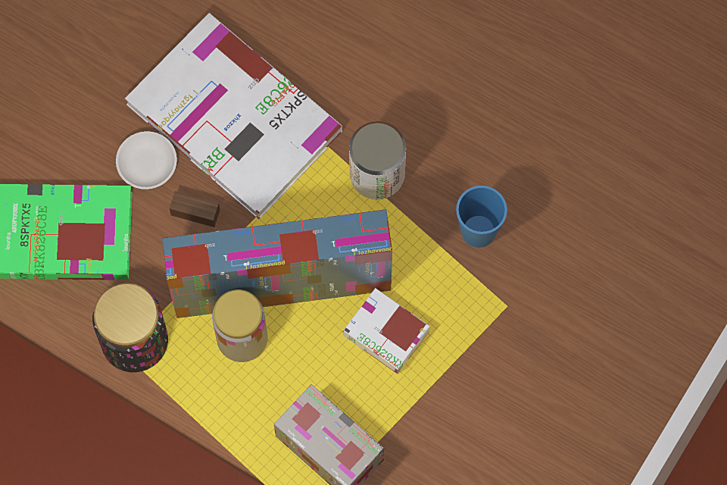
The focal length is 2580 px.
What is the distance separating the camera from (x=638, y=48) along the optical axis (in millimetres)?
3501

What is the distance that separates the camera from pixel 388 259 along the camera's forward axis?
10.690 ft

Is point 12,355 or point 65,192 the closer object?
point 65,192

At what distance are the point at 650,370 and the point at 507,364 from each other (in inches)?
7.37

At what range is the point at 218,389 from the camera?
335.9cm

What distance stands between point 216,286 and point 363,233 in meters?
0.202

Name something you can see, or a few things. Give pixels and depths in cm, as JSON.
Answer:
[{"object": "box", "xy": [386, 330], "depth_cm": 335.2}, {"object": "cup", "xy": [481, 214], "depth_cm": 342.3}]

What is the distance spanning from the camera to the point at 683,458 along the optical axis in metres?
4.104

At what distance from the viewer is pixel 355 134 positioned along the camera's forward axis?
10.978 ft

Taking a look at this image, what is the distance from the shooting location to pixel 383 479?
130.95 inches

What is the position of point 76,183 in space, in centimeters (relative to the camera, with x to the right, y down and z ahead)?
(-38.4, -7.9, 344.5)

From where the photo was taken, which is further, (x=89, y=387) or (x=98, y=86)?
(x=89, y=387)

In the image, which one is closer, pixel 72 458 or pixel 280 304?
pixel 280 304

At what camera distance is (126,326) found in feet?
10.647

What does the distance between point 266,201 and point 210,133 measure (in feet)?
0.399

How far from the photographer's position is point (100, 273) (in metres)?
3.381

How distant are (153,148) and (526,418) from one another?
2.023 ft

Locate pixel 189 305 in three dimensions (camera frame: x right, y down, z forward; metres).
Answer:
(-0.225, 0.081, 3.334)
